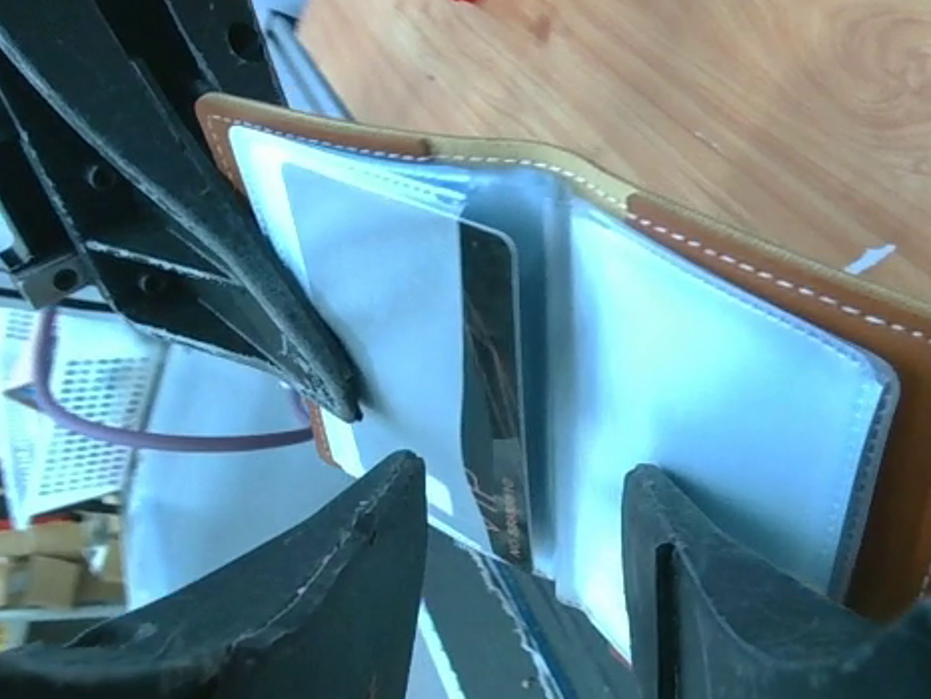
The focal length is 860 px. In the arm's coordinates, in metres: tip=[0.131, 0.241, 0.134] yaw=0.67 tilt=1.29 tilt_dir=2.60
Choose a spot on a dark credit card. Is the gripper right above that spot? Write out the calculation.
Dark credit card: pixel (492, 394)
Going straight down, the gripper lands at: (569, 476)
Offset right in the picture ≈ -0.005 m
Offset up in the picture ≈ 0.014 m
Picture right, in the arm's axes = (cos(yaw), sin(yaw)) = (cos(0.67), sin(0.67)) = (0.784, 0.621)
Picture up, in the arm's axes = (-sin(yaw), cos(yaw)) = (-0.621, 0.784)
Move = offset right × picture right + offset up × picture up = -0.005 × (0.784, 0.621) + 0.014 × (-0.621, 0.784) = (-0.013, 0.008) m
Goal = tip + move = (0.131, 0.241) + (-0.013, 0.008) = (0.118, 0.249) m
Distance to move = √((-0.013)² + 0.008²) = 0.015 m
Lined up (within 0.02 m)? 0.015 < 0.02, so yes
